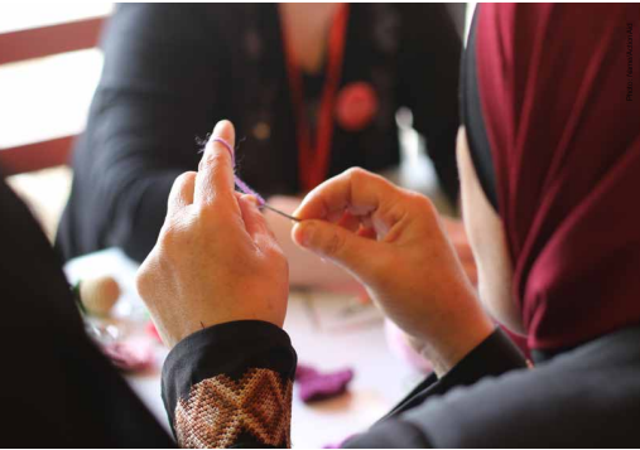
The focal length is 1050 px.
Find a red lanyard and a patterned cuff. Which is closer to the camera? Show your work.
Red lanyard: pixel (325, 127), depth ≈ 146.1 cm
Patterned cuff: pixel (231, 386), depth ≈ 81.3 cm
Compare the depths: 81.3 < 146.1
Closer to the camera: patterned cuff
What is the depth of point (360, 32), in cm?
147.8
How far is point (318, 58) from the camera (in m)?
1.478
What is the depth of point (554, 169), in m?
0.980
